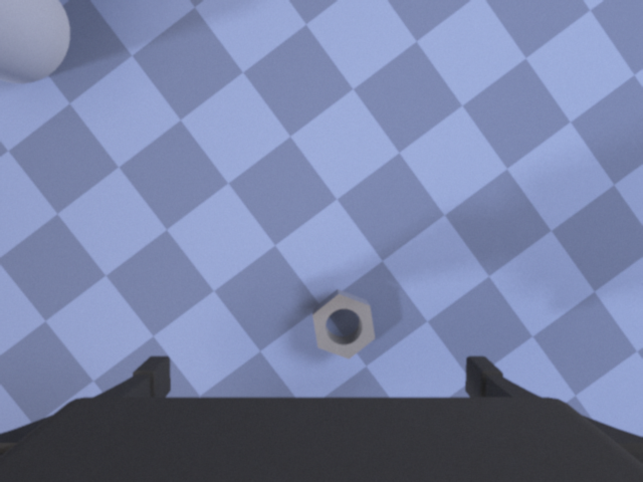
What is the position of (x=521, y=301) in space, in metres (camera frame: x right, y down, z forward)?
(0.095, 0.029, 0.209)

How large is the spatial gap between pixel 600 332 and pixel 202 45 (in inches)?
9.02

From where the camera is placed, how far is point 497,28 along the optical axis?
20.1cm

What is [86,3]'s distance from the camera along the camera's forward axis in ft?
0.653

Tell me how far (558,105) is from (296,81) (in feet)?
0.396

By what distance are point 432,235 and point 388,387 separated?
75 mm

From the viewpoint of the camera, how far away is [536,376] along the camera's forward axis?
8.31 inches

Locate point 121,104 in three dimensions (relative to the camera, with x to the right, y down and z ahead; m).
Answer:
(-0.092, -0.062, 0.202)

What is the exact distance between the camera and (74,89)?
0.201 m

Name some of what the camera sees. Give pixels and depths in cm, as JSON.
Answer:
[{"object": "nut", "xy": [352, 339], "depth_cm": 20.0}]

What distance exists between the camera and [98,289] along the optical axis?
207 mm

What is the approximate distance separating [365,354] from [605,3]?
19.5 centimetres

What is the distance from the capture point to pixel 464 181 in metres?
0.205

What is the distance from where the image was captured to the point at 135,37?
0.657 feet

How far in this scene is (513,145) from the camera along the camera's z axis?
0.671 ft
